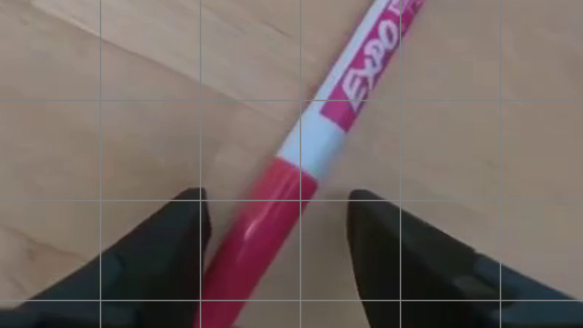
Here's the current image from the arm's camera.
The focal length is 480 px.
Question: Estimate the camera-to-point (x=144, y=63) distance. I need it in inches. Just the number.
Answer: 4.1

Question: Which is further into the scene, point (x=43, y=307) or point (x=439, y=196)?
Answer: point (x=439, y=196)

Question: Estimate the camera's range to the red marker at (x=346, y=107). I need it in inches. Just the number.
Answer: 4.3

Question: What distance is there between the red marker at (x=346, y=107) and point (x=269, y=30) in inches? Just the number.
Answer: 1.0

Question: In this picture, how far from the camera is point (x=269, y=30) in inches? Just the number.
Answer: 4.4

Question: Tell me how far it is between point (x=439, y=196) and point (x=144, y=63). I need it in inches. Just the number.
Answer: 2.9

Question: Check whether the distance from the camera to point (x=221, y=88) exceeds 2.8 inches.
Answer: Yes.

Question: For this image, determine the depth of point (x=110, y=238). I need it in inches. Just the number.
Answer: 4.0

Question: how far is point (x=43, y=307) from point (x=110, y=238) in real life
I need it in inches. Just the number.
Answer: 1.8

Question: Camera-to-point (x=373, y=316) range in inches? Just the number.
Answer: 4.0

